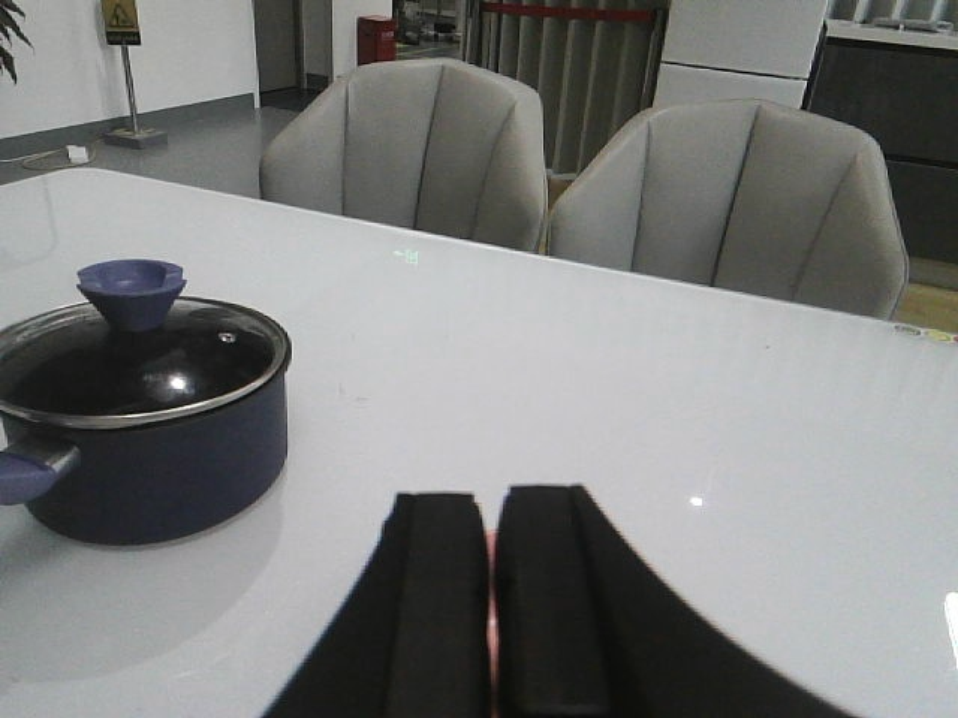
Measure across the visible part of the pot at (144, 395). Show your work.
Physical span ≈ 16.6 cm
Edges: (145, 261), (145, 542)
Span in the image = 542 - 261 = 281 px
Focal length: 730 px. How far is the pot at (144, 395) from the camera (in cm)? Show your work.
Distance from the camera = focal length · physical span / span in the image = 730 · 16.6 / 281 = 43.1 cm
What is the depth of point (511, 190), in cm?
105.8
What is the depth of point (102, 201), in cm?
96.4
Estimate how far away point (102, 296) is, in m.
0.411
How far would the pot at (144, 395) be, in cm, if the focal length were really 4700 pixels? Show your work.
Distance from the camera = focal length · physical span / span in the image = 4700 · 16.6 / 281 = 277.7 cm
